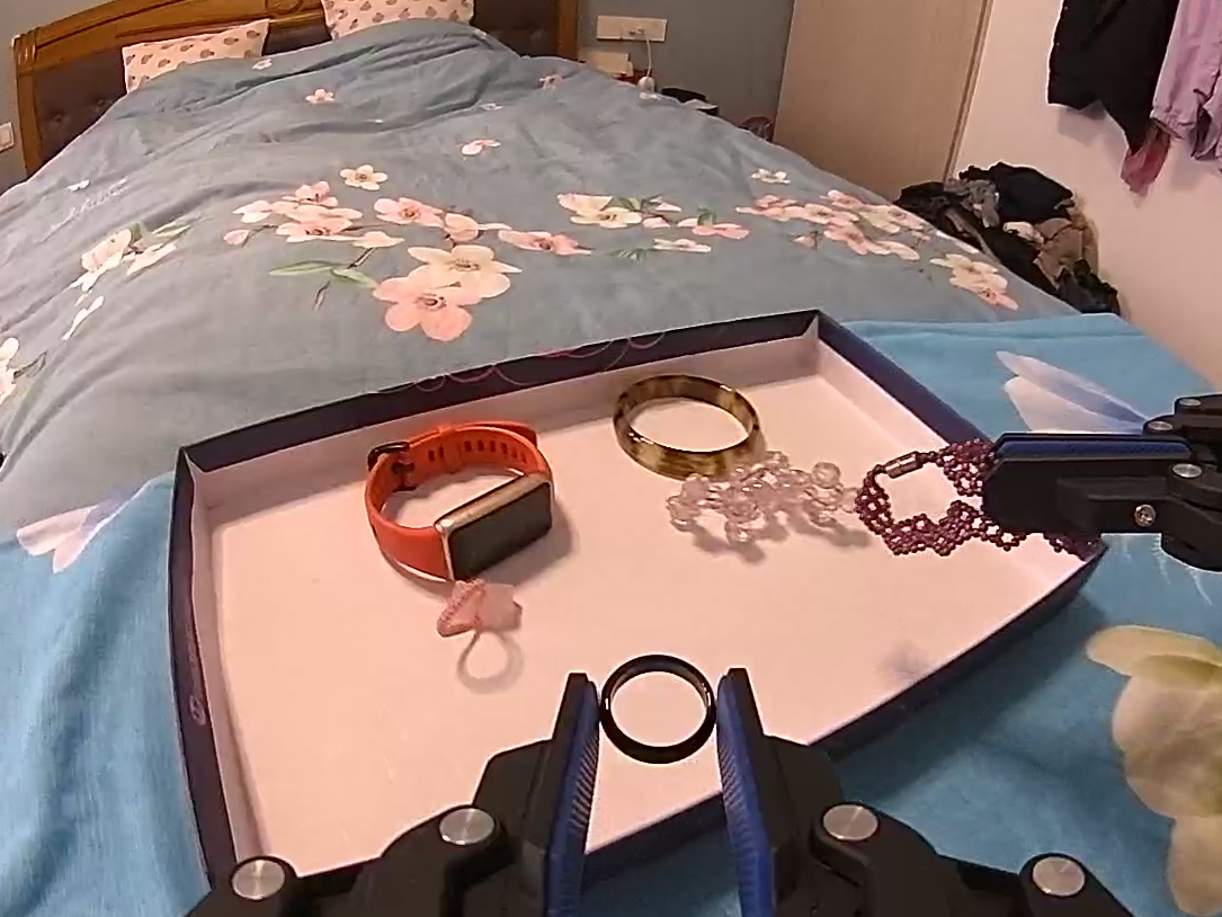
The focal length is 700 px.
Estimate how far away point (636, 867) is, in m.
0.160
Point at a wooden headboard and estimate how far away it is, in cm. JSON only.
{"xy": [535, 6], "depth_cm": 168.3}
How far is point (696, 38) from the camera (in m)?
2.060
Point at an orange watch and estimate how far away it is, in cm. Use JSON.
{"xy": [466, 540], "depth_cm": 21.2}
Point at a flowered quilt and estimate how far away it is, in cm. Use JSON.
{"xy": [473, 199], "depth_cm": 75.8}
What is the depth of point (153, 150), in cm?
95.4
